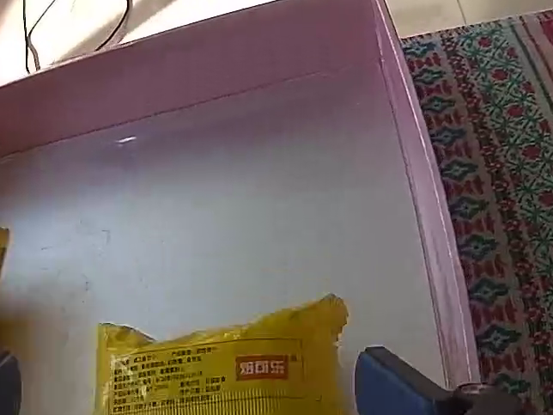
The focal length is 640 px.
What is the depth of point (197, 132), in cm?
29.3
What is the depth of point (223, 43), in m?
0.277
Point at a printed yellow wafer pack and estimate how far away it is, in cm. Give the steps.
Pixel: (237, 403)
Edge pixels: (95, 403), (339, 394)
Size in the image = sqrt((339 - 95)^2 + (403 - 394)^2) = 244 px
Physical size: about 7.4 cm
Depth = focal length * physical size / size in the image = 640 * 7.4 / 244 = 19.4 cm
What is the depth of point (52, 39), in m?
1.009
